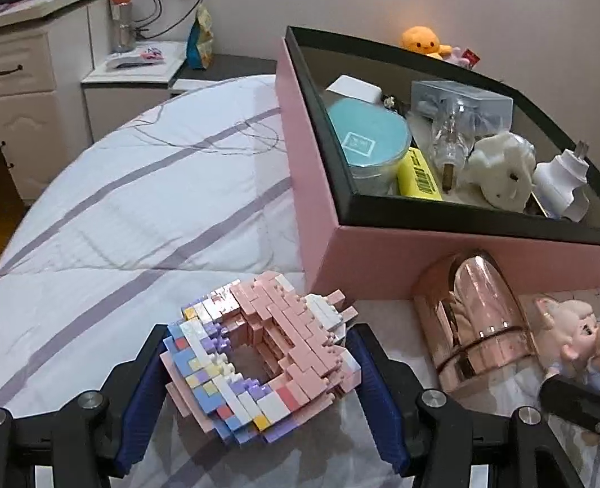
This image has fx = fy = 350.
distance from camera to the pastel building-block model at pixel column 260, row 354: 4.4 inches
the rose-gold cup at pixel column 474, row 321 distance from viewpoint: 4.8 inches
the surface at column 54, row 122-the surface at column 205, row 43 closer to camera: The surface at column 54, row 122
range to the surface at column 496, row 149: 8.4 inches
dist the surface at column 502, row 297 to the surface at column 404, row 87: 10.2 inches
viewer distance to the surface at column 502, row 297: 5.0 inches
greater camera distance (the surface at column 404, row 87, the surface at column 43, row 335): The surface at column 404, row 87
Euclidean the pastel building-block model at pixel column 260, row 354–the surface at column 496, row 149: 8.3 inches
